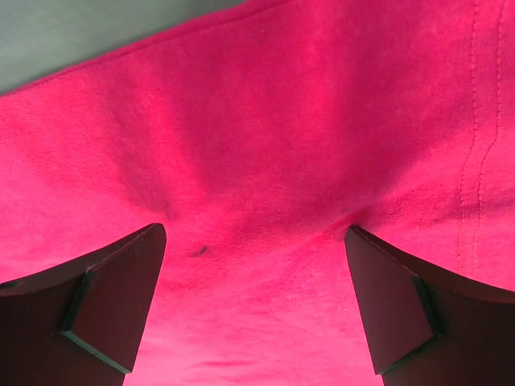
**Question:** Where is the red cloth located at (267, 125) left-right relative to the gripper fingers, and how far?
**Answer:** Right 0.6 centimeters.

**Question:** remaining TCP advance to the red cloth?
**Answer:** Approx. 1.4 centimeters.

